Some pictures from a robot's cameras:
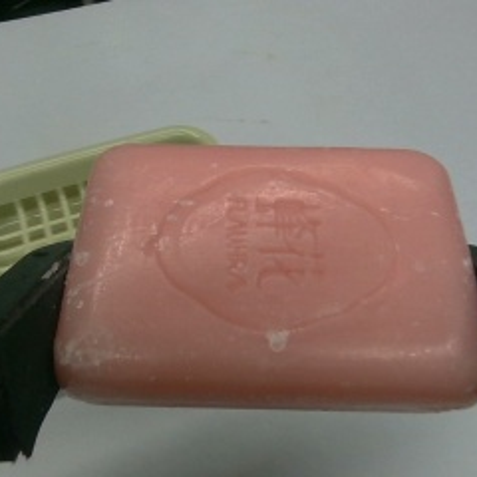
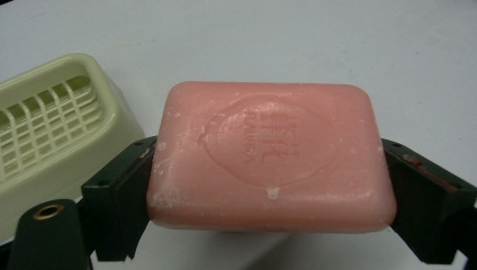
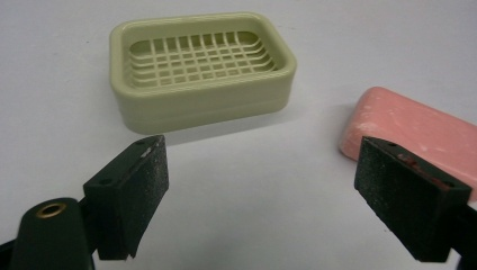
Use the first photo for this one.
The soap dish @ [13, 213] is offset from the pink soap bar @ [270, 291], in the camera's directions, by 10.2 centimeters to the left, 2.0 centimeters up and 12.3 centimeters forward.
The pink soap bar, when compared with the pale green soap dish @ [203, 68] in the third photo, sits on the right.
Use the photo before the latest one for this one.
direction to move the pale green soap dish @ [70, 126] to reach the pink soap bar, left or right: right
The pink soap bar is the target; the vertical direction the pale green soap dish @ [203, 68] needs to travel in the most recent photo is down.
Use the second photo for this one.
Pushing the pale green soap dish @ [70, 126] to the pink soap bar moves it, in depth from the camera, closer
